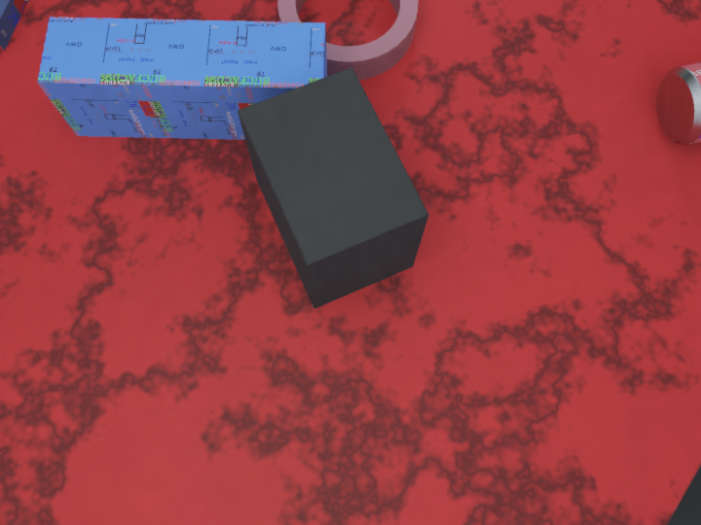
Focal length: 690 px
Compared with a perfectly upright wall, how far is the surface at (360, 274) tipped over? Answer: 0°.
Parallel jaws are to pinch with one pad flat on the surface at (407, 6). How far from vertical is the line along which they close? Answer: 0°.
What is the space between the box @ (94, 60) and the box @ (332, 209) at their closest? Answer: 0.8 cm.
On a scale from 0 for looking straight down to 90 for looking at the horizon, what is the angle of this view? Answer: 19°.
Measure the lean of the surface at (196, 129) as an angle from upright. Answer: 0°.
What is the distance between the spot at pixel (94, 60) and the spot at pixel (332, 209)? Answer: 18.7 cm.
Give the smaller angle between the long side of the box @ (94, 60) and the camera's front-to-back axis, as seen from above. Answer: 89°.
